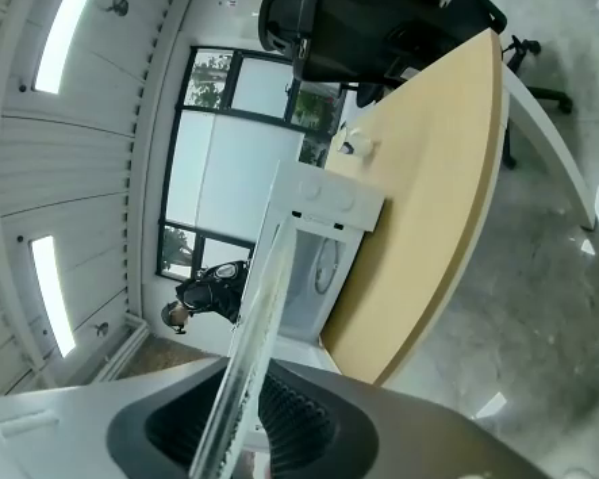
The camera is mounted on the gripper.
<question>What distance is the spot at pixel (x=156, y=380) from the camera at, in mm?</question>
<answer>~56 millimeters</answer>
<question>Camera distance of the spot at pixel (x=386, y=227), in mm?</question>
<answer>~426 millimeters</answer>
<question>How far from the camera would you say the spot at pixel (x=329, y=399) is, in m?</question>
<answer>~0.064 meters</answer>
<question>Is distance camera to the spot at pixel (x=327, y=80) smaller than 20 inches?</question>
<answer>No</answer>
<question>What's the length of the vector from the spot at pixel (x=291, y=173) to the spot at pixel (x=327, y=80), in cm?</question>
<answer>~68.7 centimeters</answer>
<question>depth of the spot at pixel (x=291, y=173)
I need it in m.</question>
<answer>~0.414 meters</answer>
